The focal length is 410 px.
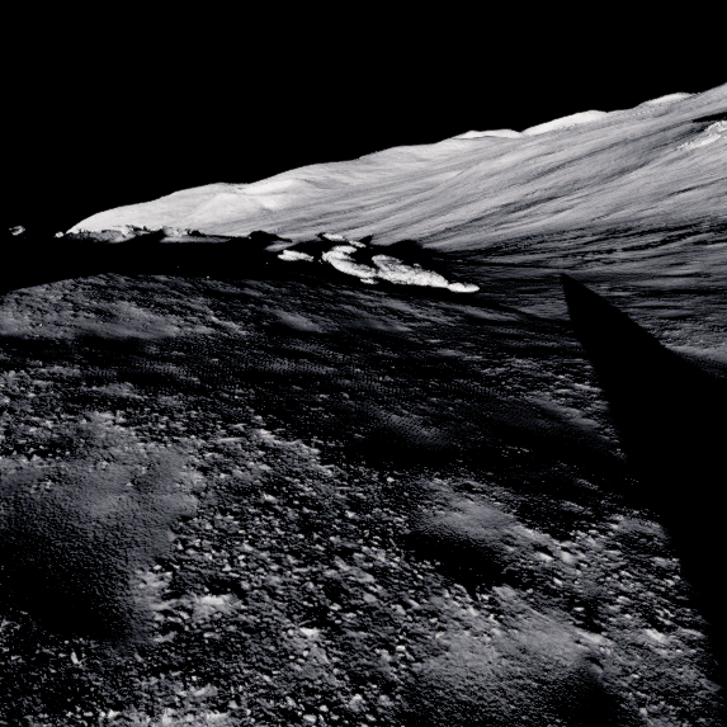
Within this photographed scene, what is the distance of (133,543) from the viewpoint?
2.62m

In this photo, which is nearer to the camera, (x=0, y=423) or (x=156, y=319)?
(x=0, y=423)

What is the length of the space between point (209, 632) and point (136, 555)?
2.55 ft

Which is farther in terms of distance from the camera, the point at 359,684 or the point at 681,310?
the point at 681,310

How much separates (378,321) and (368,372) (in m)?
2.92

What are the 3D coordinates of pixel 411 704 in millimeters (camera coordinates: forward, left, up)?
(1908, -227, -1630)

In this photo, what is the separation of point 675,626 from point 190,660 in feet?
8.91

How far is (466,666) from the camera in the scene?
208 cm

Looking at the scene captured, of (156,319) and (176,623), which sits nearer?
(176,623)

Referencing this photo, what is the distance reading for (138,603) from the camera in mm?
2263

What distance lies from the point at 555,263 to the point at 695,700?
697 inches

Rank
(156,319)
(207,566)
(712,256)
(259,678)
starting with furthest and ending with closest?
(712,256)
(156,319)
(207,566)
(259,678)

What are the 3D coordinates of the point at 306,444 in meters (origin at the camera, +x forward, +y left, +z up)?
(3.74, 0.53, -0.75)

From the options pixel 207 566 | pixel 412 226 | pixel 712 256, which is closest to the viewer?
pixel 207 566

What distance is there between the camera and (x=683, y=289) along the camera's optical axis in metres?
10.7

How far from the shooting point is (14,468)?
3.19 m

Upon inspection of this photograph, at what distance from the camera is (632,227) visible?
20686 millimetres

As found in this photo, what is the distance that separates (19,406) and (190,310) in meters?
3.75

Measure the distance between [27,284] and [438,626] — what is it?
29.2 ft

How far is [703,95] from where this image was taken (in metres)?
68.4

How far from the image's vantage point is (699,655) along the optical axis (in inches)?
87.4

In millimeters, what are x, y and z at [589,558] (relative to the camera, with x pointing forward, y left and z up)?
(2765, -1535, -1334)

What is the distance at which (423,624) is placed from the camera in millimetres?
2266
